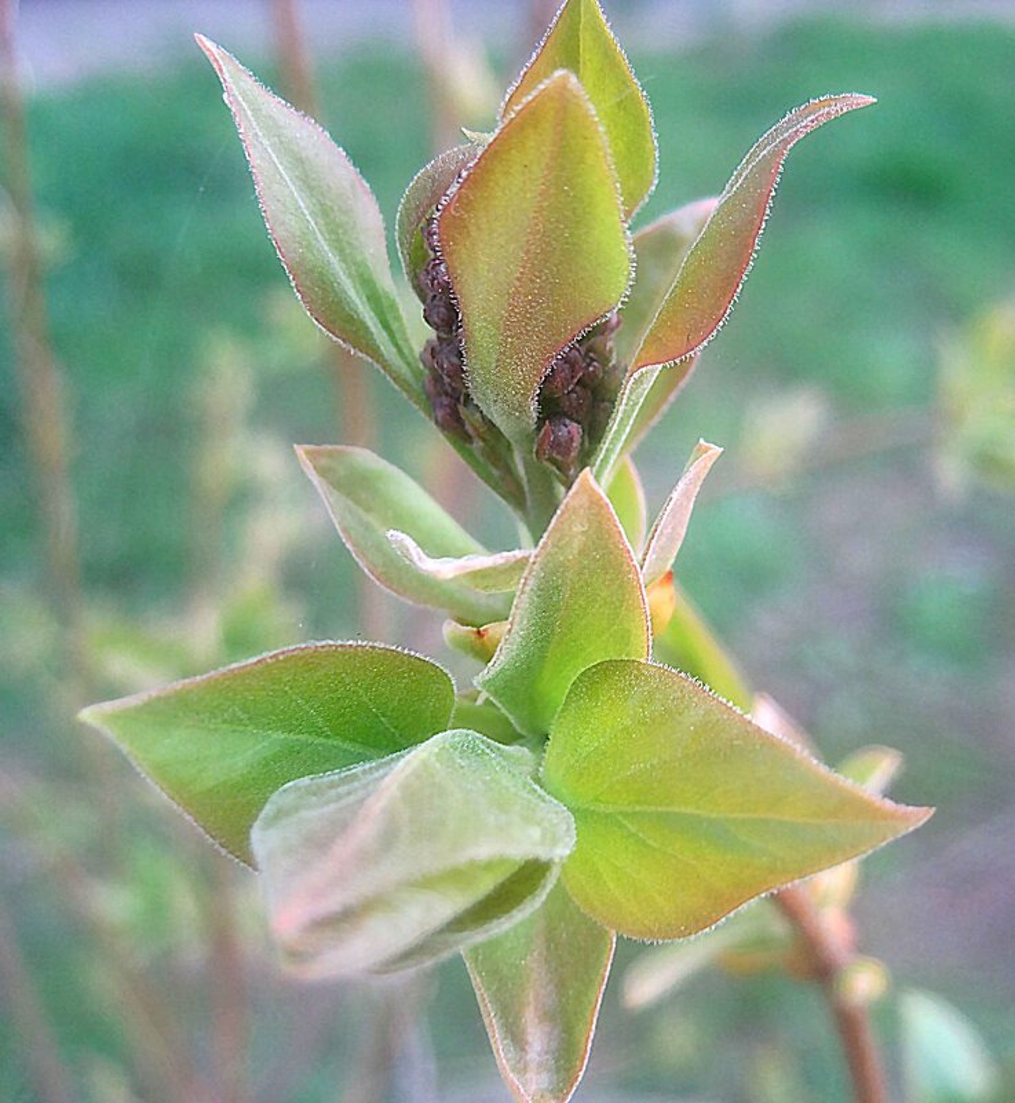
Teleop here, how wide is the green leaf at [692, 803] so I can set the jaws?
1.9 cm
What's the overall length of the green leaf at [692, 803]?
2.9 cm
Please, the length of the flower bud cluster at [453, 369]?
2.4 cm
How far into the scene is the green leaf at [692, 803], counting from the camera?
14.6 cm
